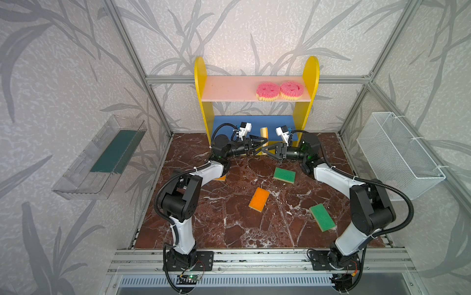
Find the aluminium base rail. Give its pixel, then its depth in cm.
(263, 262), 76.6 cm
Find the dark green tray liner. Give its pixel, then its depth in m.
(122, 148), 0.661 m
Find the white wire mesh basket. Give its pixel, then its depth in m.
(408, 166), 0.623 m
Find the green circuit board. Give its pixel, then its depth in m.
(194, 277), 0.715 m
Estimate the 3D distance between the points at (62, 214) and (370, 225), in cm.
89.6
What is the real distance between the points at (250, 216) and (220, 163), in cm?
33.7
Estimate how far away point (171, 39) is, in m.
0.833
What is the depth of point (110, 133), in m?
0.750
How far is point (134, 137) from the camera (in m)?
0.706
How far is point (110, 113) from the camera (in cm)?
74.9
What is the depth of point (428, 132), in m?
0.689
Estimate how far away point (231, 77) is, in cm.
96.8
